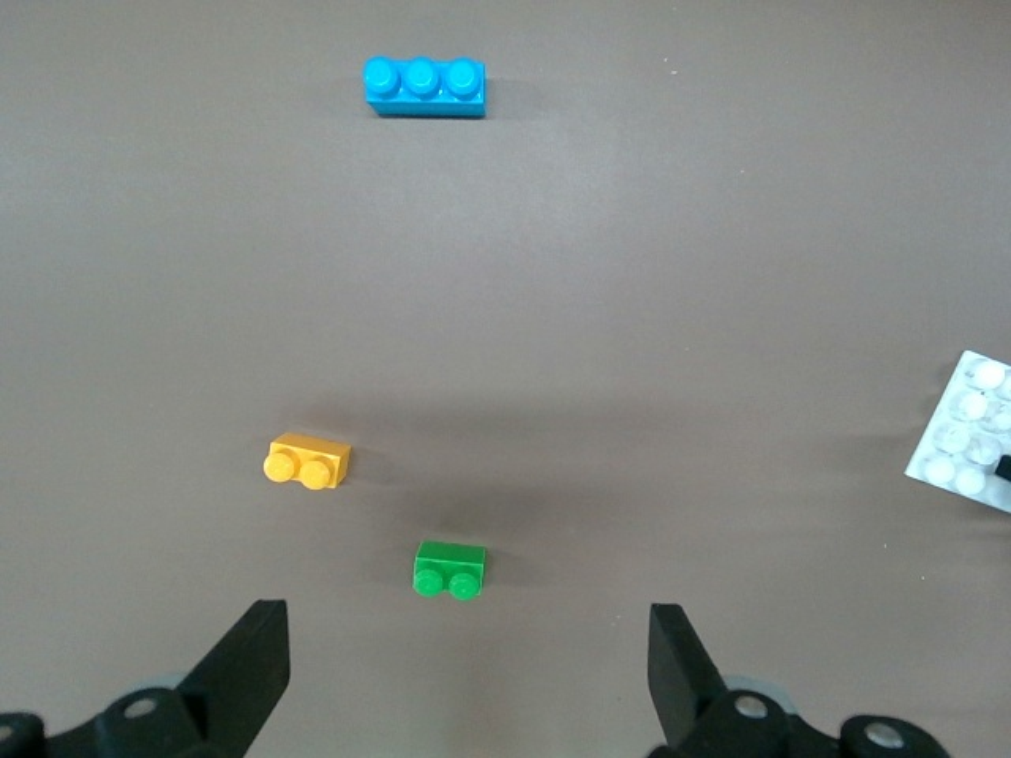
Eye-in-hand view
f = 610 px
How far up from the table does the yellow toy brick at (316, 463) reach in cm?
5.6
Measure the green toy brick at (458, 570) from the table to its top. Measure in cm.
5.7
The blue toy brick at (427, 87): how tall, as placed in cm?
5.8
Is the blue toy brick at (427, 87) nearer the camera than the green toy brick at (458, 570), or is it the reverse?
blue toy brick
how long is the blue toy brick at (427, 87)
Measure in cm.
9.1
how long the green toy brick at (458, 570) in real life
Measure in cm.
6.3
